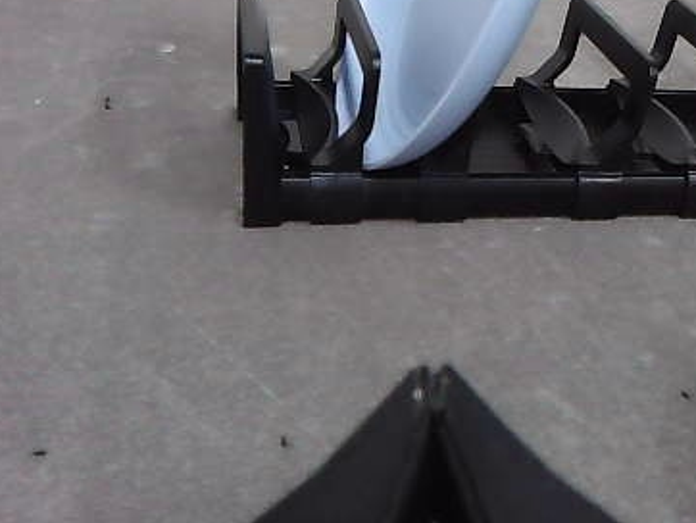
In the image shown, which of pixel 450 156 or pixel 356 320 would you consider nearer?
pixel 356 320

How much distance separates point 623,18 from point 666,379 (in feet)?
1.431

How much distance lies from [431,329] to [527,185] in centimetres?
10.4

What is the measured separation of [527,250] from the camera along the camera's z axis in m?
0.389

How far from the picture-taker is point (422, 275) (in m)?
0.368

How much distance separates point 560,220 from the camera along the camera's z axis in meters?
0.412

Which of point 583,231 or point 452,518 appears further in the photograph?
point 583,231

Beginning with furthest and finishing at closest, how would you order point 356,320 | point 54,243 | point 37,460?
1. point 54,243
2. point 356,320
3. point 37,460

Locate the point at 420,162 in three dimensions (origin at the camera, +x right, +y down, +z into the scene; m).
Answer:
(0.033, -0.046, 0.400)

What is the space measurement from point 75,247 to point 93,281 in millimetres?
25

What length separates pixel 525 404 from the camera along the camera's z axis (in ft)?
1.012

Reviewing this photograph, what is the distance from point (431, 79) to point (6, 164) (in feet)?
0.654

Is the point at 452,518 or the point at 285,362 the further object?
the point at 285,362

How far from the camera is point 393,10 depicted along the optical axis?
45.9cm

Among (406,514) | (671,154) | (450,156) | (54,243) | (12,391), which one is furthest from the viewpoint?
(671,154)

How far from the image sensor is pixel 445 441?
0.344ft

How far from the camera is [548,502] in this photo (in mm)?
88

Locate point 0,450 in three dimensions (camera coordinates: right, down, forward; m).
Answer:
(-0.104, 0.057, 0.280)

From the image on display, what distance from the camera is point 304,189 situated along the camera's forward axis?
0.387 m

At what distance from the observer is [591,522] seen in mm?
84

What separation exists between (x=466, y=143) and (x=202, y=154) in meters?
0.131

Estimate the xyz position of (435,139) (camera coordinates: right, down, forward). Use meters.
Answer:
(0.036, -0.050, 0.354)
